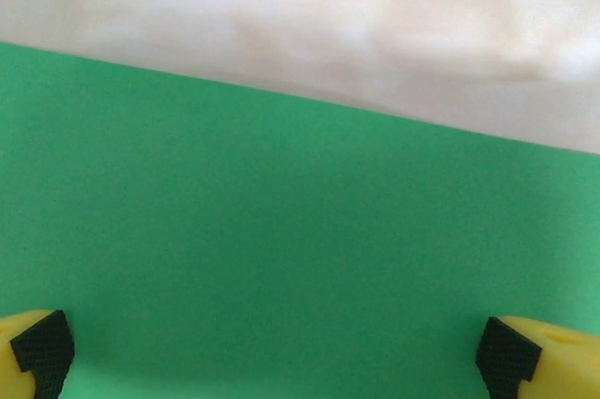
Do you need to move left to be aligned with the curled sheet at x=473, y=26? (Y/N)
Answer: N.
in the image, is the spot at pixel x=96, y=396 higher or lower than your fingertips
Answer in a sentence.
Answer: The spot at pixel x=96, y=396 is lower in the image.
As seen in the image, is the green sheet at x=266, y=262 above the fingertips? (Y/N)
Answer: Y.
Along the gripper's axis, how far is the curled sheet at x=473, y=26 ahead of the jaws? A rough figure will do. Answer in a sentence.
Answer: Counting only the direction the gripper points, the curled sheet at x=473, y=26 is ahead of the jaw tips by 2 centimetres.
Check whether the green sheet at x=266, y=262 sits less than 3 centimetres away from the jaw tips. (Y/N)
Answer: Y.
